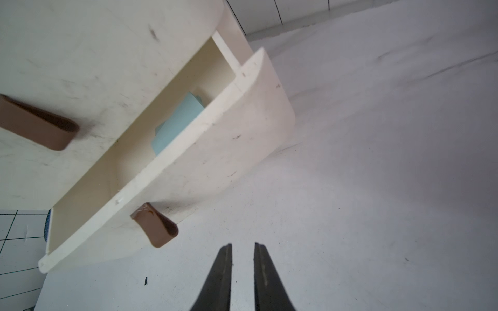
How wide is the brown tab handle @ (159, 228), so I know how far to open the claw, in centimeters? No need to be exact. approximately 2 centimeters
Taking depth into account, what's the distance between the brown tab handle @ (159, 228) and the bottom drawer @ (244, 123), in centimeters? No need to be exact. approximately 10 centimeters
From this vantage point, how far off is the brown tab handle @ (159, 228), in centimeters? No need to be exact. approximately 13 centimeters
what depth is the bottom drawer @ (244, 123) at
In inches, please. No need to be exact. approximately 5 inches
